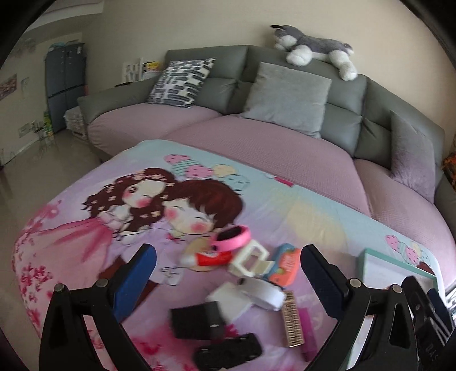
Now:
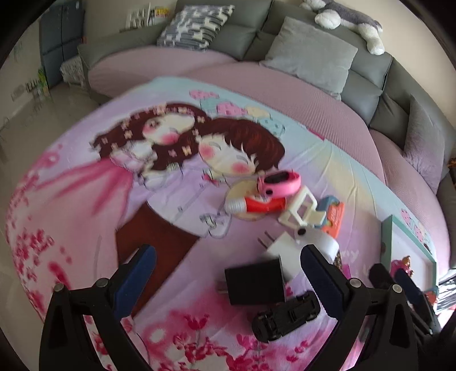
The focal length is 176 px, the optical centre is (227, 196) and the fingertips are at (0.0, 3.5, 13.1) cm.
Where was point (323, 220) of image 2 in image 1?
[269, 269]
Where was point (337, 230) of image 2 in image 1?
[290, 276]
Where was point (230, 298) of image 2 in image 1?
[175, 332]
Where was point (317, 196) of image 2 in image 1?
[270, 245]
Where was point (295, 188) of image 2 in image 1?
[241, 242]
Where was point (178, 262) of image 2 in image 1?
[141, 302]
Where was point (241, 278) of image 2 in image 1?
[181, 317]
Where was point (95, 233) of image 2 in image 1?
[83, 275]
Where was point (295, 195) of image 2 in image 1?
[240, 248]
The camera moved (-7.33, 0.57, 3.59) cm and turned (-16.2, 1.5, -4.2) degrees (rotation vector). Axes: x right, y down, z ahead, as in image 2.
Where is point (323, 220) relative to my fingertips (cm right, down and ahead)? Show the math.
In image 1: (269, 269)
Lens distortion: too large to triangulate
Estimated depth ≈ 19.0 cm
Right of the camera ≈ 11.7 cm
Down from the camera ≈ 2.9 cm
From the fingertips = (right, down, depth) - fingertips = (11.7, 2.9, 19.0) - (0.0, 3.5, 13.1) = (11.7, -0.6, 5.9) cm
Between the fingers? no
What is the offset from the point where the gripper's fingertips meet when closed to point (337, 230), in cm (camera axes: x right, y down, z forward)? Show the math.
In image 1: (290, 276)
Lens distortion: too large to triangulate
Estimated depth ≈ 19.8 cm
Right of the camera ≈ 14.7 cm
Down from the camera ≈ 4.5 cm
From the fingertips = (right, down, depth) - fingertips = (14.7, 4.5, 19.8) - (0.0, 3.5, 13.1) = (14.7, 1.0, 6.7) cm
Between the fingers? no
